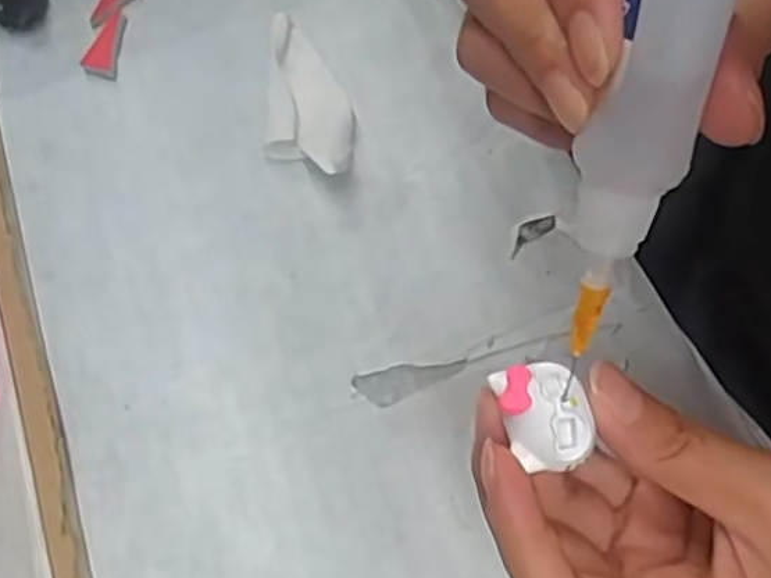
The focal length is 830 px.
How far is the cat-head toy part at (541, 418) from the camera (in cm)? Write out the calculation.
Edges: (528, 363), (565, 471)
Physical span ≈ 2.7 cm
Apparent span = √((565 - 528)² + (471 - 363)²) = 114 px
Depth = focal length · physical span / apparent span = 830 · 2.7 / 114 = 19.7 cm
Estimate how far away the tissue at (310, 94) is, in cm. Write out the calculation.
Edges: (287, 14), (280, 161)
Physical span ≈ 6.1 cm
Apparent span = √((287 - 280)² + (161 - 14)²) = 147 px
Depth = focal length · physical span / apparent span = 830 · 6.1 / 147 = 34.4 cm
